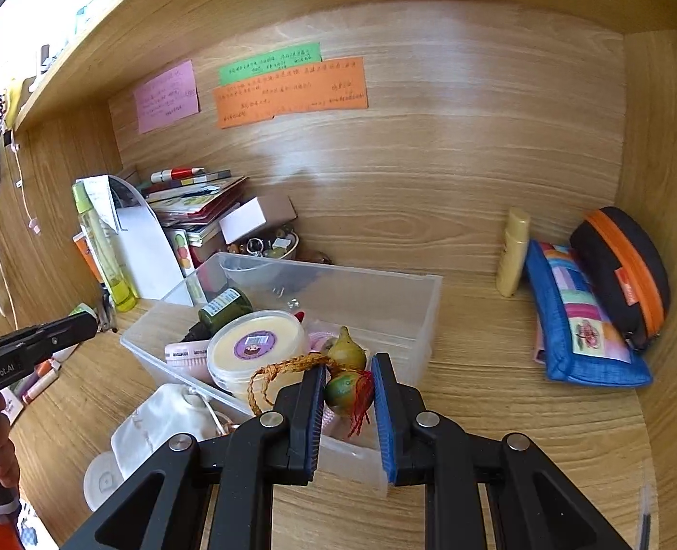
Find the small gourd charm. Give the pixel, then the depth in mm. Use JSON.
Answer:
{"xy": [345, 355], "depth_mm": 116}

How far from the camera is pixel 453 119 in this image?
27.8 centimetres

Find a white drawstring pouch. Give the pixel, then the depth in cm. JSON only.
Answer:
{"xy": [156, 417], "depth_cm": 16.6}

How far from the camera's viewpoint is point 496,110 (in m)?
0.255

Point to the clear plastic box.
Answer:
(398,307)

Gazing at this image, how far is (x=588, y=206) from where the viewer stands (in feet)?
0.864

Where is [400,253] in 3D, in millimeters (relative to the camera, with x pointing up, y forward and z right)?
(29, 389, 82)

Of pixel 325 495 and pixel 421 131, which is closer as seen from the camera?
pixel 325 495

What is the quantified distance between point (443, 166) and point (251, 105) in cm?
25.4

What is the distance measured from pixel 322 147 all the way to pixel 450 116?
158 millimetres

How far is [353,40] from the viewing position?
0.255m

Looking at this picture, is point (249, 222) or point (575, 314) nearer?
point (575, 314)

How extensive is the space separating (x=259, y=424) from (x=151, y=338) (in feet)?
0.812

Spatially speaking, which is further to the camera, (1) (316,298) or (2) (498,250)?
(2) (498,250)

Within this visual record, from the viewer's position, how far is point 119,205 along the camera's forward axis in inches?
12.76

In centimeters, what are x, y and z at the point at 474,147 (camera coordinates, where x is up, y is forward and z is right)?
(14.5, 28.8, 15.2)

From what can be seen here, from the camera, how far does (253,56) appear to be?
28.8 centimetres

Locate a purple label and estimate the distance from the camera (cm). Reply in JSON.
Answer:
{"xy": [253, 349], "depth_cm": 17.5}

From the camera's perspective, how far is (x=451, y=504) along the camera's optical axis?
0.142 ft

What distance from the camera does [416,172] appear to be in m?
0.327

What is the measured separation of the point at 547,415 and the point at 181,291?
0.379m
